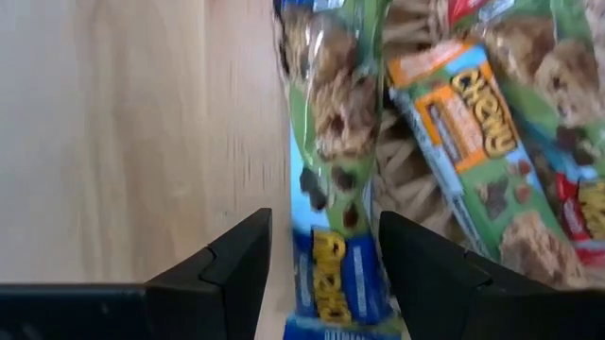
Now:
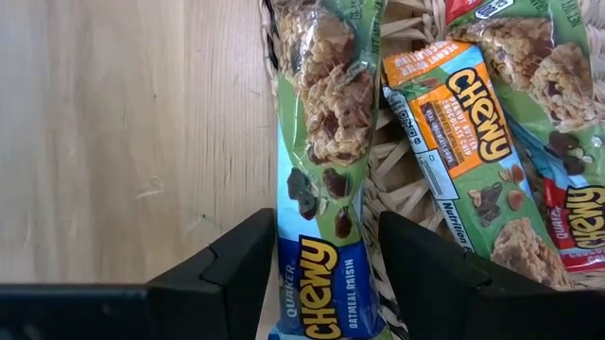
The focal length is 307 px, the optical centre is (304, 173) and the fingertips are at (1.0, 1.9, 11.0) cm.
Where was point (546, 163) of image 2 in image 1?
[558, 157]
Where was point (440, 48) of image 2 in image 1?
[444, 50]
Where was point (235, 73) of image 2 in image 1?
[252, 81]
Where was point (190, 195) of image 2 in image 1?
[213, 194]
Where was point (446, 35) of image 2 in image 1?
[451, 35]
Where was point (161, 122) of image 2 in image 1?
[187, 130]
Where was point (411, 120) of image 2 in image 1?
[416, 119]
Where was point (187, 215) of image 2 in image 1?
[211, 213]
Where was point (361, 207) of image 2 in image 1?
[371, 202]
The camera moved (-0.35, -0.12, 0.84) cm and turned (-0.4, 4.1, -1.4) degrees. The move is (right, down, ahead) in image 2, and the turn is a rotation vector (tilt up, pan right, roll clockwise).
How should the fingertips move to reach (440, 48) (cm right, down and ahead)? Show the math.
In image 1: (444, 50)
Lens distortion: small
With the camera's turn undone = (444, 50) rotated by (0.4, -4.1, 1.4) degrees = (421, 54)
Parallax in x = 421 - 440 = -19 px
Pixels from centre = 421 - 304 = 117 px
Depth = (focal length * move right - pixels from centre * move ahead) / parallax = (307 * (-0.35) - 117 * 0.84) / (-19) = (-107.45 - 98.28) / (-19) = -205.73 / (-19) = 10.8 cm
Right of the camera = (x - centre x) * depth / focal length = (440 - 304) * 10.8 / 307 = 4.8 cm
Down from the camera = (y - centre y) * depth / focal length = (48 - 173) * 10.8 / 307 = -4.4 cm
Offset = (right, down, depth) - fingertips = (4.8, -4.4, 10.8) - (1.0, 1.9, 11.0) = (3.8, -6.3, -0.2) cm
Would the fingertips close on that exact spot? no
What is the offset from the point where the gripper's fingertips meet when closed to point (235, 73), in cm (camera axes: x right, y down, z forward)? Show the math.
In image 1: (252, 81)
Lens distortion: small
With the camera's turn undone = (252, 81) rotated by (0.4, -4.1, 1.4) degrees = (231, 76)
Parallax in x = 231 - 235 = -4 px, too small to triangulate
Estimated depth: about 10.5 cm
Right of the camera = (x - centre x) * depth / focal length = (235 - 304) * 10.5 / 307 = -2.4 cm
Down from the camera = (y - centre y) * depth / focal length = (73 - 173) * 10.5 / 307 = -3.4 cm
Offset = (right, down, depth) - fingertips = (-2.4, -3.4, 10.5) - (1.0, 1.9, 11.0) = (-3.4, -5.3, -0.5) cm
Would the fingertips close on that exact spot? no
